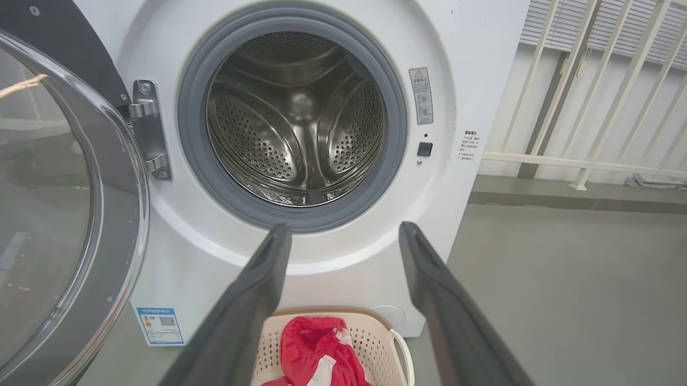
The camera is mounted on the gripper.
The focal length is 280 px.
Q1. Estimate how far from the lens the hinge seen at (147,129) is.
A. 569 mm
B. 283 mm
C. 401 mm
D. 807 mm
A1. C.

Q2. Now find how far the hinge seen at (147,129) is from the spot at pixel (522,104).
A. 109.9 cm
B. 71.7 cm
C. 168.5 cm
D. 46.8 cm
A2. C.

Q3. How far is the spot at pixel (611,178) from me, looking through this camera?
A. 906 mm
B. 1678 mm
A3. B.

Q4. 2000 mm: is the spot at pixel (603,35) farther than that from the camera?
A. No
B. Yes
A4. A.

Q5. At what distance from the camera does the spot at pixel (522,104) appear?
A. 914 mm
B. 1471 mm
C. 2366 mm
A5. B.

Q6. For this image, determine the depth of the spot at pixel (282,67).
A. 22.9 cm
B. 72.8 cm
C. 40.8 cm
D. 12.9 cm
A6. B.

